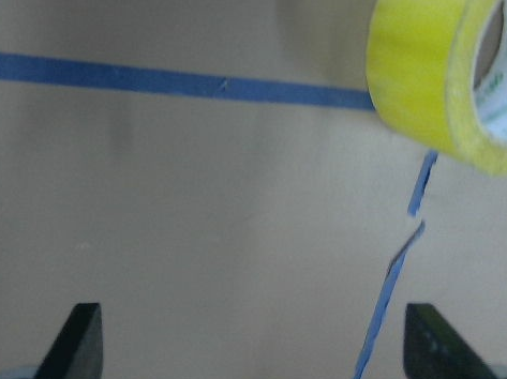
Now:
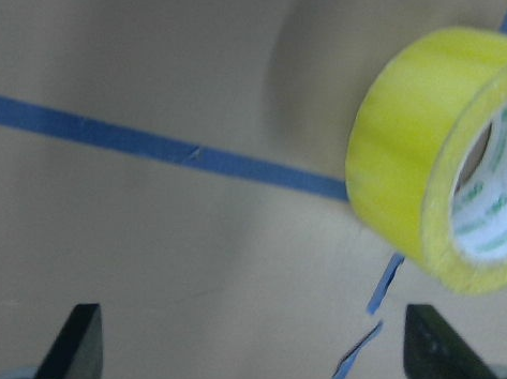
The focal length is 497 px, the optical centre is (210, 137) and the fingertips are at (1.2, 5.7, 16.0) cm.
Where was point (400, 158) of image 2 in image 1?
[416, 55]
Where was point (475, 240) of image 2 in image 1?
[501, 125]
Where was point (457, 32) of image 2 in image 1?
out of view
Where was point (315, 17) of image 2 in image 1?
out of view
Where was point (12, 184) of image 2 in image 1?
[64, 137]
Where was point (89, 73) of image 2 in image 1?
[115, 23]
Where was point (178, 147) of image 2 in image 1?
[207, 81]
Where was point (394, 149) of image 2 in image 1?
[410, 47]
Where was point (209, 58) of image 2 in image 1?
out of view
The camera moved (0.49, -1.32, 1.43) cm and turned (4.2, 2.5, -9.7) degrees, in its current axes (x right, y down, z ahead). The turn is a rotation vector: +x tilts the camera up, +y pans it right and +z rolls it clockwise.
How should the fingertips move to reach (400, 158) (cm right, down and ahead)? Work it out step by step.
Same point in image 1: (416, 55)
Lens distortion: small
Corrected for the turn = (416, 55) rotated by (-4.2, -2.5, 9.7) degrees = (397, 126)
Disparity in y = 126 − 158 = -32 px
Pixels from centre = 126 − 137 = -11 px
Depth = (focal length × move down − pixels from centre × move ahead) ÷ disparity = (497 × (-1.32) − (-11) × 1.43) ÷ (-32) = (-656.04 − (-15.73)) ÷ (-32) = -640.31 ÷ (-32) = 20.0 cm
Right of the camera = (x − centre x) × depth ÷ focal length = (400 − 210) × 20.0 ÷ 497 = 7.6 cm
Down from the camera = (y − centre y) × depth ÷ focal length = (158 − 137) × 20.0 ÷ 497 = 0.8 cm
From the fingertips = (right, down, depth) − fingertips = (7.6, 0.8, 20.0) − (1.2, 5.7, 16.0) = (6.4, -4.9, 4.0) cm
Would the fingertips close on that exact spot? no
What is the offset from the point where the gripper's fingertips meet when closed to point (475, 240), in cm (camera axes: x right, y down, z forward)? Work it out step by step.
Same point in image 1: (501, 125)
Lens distortion: small
Corrected for the turn = (501, 125) rotated by (-4.2, -2.5, 9.7) degrees = (469, 208)
Disparity in y = 208 − 240 = -32 px
Pixels from centre = 208 − 137 = 71 px
Depth = (focal length × move down − pixels from centre × move ahead) ÷ disparity = (497 × (-1.32) − 71 × 1.43) ÷ (-32) = (-656.04 − 101.53) ÷ (-32) = -757.57 ÷ (-32) = 23.7 cm
Right of the camera = (x − centre x) × depth ÷ focal length = (475 − 210) × 23.7 ÷ 497 = 12.6 cm
Down from the camera = (y − centre y) × depth ÷ focal length = (240 − 137) × 23.7 ÷ 497 = 4.9 cm
From the fingertips = (right, down, depth) − fingertips = (12.6, 4.9, 23.7) − (1.2, 5.7, 16.0) = (11.4, -0.8, 7.7) cm
Would the fingertips close on that exact spot? no
